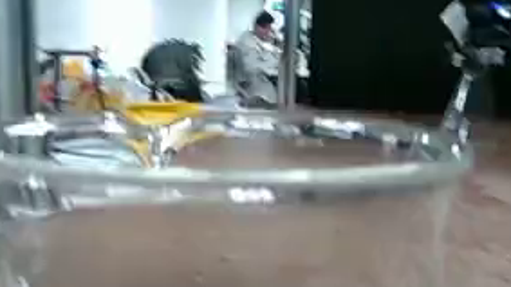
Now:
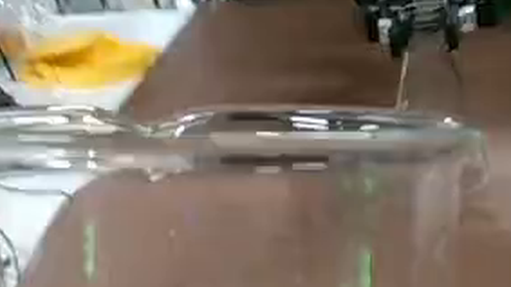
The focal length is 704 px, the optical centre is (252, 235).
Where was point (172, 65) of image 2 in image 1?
hidden
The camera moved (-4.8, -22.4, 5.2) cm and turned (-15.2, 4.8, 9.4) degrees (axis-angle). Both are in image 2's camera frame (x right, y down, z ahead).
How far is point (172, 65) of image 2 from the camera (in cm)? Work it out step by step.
Same point in image 1: hidden, so can't triangulate
Estimated depth ~ 110.6 cm
